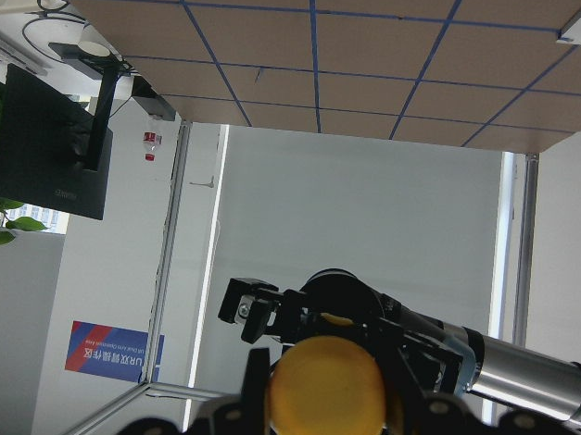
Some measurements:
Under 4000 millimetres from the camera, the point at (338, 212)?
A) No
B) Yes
B
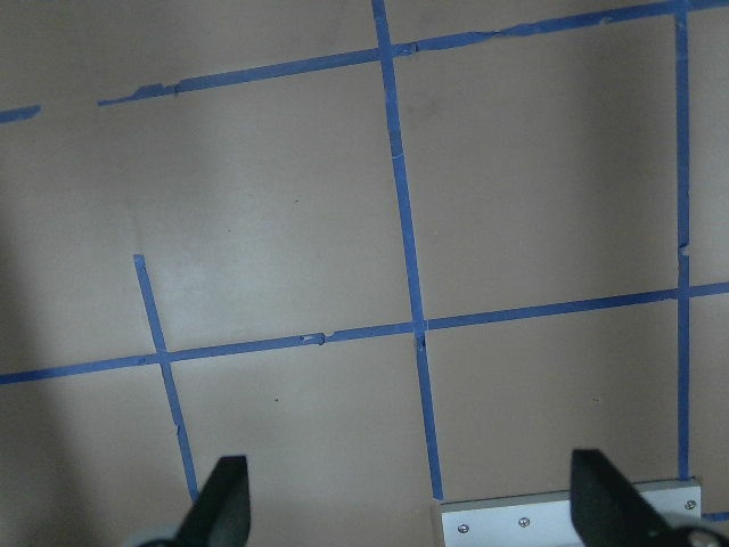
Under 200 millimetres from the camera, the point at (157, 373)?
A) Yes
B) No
B
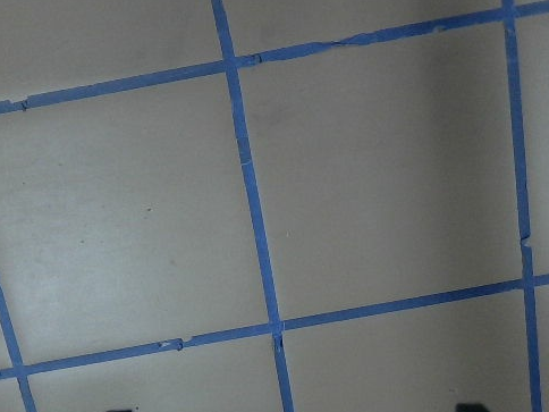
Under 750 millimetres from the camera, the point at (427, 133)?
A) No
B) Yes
B
